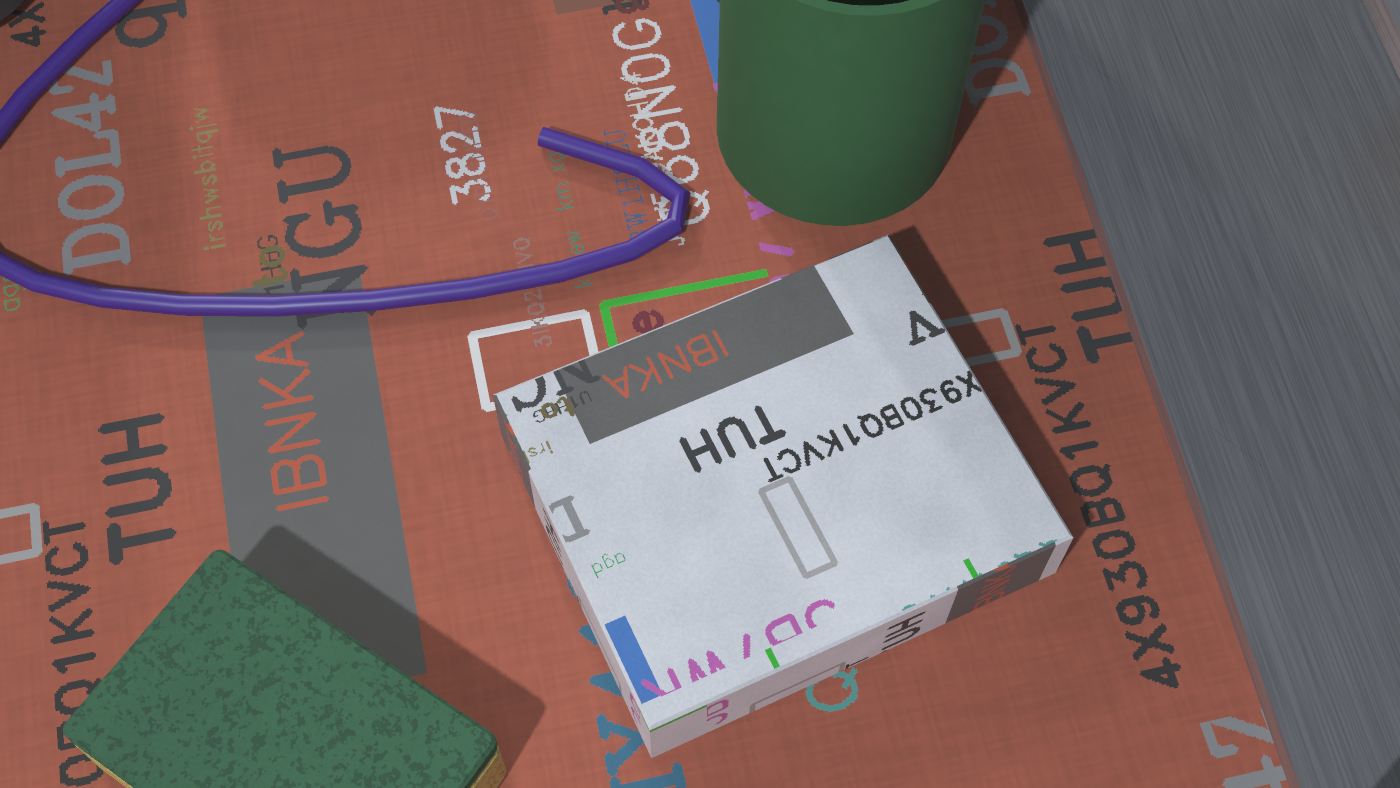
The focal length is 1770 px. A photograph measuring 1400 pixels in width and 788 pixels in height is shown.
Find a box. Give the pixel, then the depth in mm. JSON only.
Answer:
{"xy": [776, 490], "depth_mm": 440}

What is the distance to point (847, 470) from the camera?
44.3 cm

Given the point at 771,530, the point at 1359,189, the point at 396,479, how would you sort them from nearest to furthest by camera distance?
1. the point at 771,530
2. the point at 396,479
3. the point at 1359,189

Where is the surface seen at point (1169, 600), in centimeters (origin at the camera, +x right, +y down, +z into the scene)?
(12.1, 5.3, 45.5)

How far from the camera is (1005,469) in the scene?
443mm

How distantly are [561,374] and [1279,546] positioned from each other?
19.0 centimetres

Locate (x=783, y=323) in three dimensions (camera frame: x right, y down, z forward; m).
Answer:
(0.022, -0.018, 0.462)

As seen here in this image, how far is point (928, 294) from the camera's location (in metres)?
0.496

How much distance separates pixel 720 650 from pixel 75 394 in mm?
193

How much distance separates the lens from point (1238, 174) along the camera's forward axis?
19.96 inches

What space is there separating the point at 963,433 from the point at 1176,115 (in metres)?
0.135

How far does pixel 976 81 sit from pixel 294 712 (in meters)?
0.271

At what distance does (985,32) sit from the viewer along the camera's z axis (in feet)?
1.765

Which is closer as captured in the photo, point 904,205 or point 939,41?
point 939,41

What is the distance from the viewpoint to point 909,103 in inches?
18.08

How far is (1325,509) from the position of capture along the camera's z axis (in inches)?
18.09

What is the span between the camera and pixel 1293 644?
443mm
